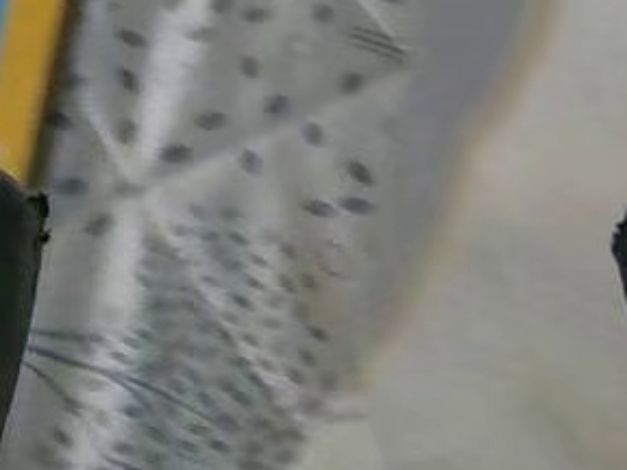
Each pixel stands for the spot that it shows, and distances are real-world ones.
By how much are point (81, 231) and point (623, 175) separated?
0.482 ft

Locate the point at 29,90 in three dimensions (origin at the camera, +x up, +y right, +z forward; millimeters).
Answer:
(41, -81, 247)

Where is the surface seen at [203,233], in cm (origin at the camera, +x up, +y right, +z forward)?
(0.0, -3.0, 24.5)

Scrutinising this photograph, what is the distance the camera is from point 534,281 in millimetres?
155

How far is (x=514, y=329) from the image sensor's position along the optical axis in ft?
0.51

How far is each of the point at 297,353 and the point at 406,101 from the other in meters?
0.09

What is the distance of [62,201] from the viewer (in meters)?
0.24

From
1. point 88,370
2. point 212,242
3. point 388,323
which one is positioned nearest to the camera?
point 388,323

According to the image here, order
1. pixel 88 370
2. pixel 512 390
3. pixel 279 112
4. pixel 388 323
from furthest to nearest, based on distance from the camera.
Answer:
pixel 279 112
pixel 88 370
pixel 388 323
pixel 512 390

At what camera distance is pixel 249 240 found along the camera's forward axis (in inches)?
9.66

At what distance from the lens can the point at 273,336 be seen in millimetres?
234

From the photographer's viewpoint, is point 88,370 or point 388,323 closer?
point 388,323

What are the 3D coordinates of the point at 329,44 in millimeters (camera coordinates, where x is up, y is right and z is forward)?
(61, 5, 279)

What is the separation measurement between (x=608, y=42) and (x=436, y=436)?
7.7 centimetres

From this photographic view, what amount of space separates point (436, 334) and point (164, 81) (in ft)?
0.44

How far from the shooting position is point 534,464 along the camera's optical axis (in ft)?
0.50

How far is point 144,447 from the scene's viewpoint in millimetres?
217

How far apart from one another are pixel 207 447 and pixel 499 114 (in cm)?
10.9

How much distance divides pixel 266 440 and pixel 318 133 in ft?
0.30

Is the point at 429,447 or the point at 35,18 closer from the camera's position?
the point at 429,447

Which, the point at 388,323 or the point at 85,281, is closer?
the point at 388,323

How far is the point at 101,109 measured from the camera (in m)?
0.26

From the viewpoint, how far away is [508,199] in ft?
0.53
